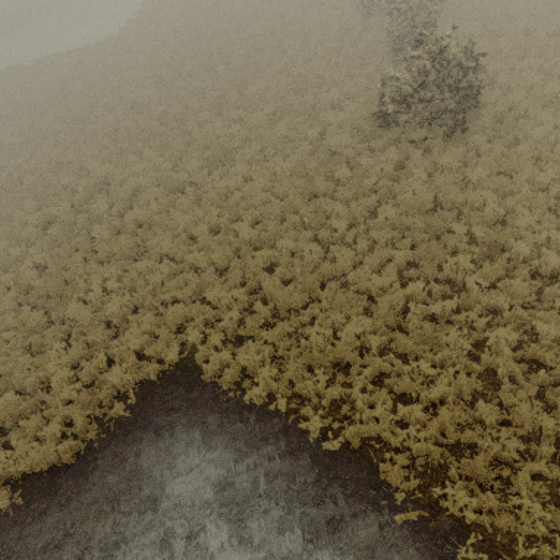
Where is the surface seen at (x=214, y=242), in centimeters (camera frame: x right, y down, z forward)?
(-195, -110, 1370)

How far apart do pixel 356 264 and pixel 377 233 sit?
3.06 ft

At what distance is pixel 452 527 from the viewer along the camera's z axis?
755cm

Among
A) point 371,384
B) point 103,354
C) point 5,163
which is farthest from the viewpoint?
point 5,163

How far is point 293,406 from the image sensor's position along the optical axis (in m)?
9.61

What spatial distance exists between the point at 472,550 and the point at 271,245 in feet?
28.3

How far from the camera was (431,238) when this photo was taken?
12081 mm

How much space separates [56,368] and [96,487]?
3.30 meters

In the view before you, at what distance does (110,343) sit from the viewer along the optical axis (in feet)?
38.5

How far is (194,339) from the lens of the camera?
1121 centimetres

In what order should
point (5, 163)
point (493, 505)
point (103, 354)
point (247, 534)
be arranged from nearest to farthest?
1. point (493, 505)
2. point (247, 534)
3. point (103, 354)
4. point (5, 163)

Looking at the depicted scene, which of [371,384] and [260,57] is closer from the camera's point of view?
[371,384]

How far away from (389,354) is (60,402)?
764 centimetres

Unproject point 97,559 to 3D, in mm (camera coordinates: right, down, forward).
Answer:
(-3338, 5083, 8322)

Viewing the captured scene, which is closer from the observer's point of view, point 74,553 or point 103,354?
point 74,553

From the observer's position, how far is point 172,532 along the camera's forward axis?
8427mm

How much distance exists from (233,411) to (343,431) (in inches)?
93.5

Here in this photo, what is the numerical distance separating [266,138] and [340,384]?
36.4 feet

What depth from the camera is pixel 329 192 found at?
46.8 ft

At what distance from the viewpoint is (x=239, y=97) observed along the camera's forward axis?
21.2 metres

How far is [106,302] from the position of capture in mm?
12832

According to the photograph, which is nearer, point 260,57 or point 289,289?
point 289,289
